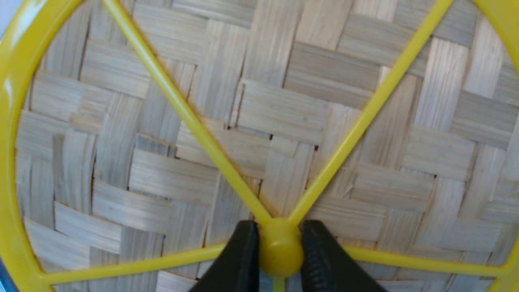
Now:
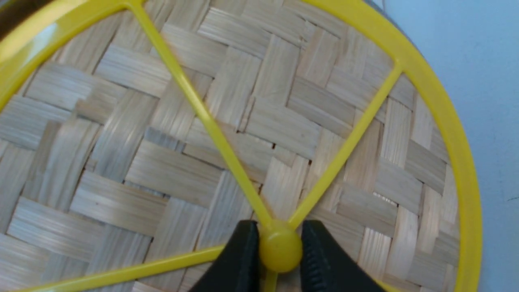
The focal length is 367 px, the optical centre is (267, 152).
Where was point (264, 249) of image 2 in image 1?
moved
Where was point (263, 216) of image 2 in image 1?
moved
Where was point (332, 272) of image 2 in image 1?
on the gripper
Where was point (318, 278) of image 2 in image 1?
on the gripper
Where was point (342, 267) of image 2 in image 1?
on the gripper
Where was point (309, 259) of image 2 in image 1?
on the gripper
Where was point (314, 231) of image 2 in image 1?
on the gripper
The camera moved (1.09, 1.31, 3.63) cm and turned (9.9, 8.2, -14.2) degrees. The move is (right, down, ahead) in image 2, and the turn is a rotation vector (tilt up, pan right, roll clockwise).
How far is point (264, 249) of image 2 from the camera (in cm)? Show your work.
Match in image 1: it moved, so can't triangulate
Depth ≈ 10.6 cm
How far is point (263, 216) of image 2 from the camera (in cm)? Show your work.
Match in image 1: it moved, so can't triangulate
Depth ≈ 12.0 cm
